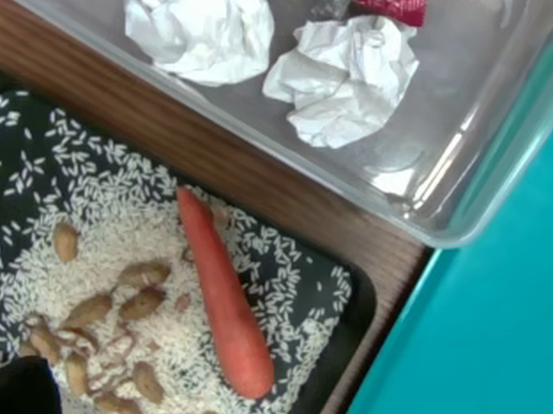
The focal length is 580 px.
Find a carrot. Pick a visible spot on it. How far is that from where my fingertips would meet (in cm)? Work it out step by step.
Where the fingertips would meet: at (327, 389), depth ≈ 9.5 cm
Carrot: at (242, 345), depth ≈ 32.8 cm
Forward = object depth - fingertip depth = 32.8 - 9.5 = 23.3 cm
Right of the fingertips ≈ -5.1 cm
Down from the fingertips ≈ 5.8 cm
Distance = √(forward² + right² + down²) = √(23.3² + (-5.1)² + 5.8²) = 24.5 cm
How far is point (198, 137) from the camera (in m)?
0.35
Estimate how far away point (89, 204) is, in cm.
34.7
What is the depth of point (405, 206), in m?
0.36
